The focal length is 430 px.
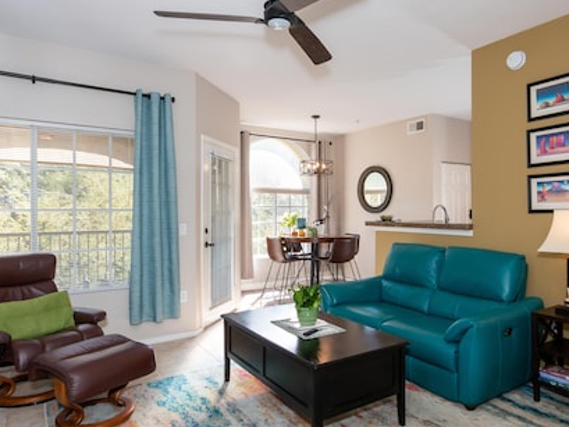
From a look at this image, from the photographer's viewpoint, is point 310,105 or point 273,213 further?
point 273,213

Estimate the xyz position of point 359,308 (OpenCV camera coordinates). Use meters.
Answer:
(0.65, 0.80, 3.62)

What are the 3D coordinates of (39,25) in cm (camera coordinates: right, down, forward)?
(-190, -147, 343)

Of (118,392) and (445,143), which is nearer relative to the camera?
(118,392)

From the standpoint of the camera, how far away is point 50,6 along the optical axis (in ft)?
10.1

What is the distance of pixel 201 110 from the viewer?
4563 mm

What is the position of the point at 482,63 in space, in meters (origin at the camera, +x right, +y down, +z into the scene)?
(1.74, -1.32, 3.59)

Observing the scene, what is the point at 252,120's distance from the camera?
6.66 m

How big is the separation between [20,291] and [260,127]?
4.63 meters

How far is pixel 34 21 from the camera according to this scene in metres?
3.35

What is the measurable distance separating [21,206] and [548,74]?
439cm

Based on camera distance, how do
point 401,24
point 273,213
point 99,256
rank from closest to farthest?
1. point 401,24
2. point 99,256
3. point 273,213

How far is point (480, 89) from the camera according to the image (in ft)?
11.8

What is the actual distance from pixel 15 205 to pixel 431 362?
3.52 metres

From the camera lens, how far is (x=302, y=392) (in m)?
2.32

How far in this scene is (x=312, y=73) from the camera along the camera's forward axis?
4385mm

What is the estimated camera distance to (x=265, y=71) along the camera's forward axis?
171 inches

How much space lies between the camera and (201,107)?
15.0 ft

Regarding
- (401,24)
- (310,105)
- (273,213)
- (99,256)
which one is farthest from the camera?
(273,213)

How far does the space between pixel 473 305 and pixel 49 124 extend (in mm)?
3802

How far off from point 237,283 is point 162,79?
2732mm

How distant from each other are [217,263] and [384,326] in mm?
2555
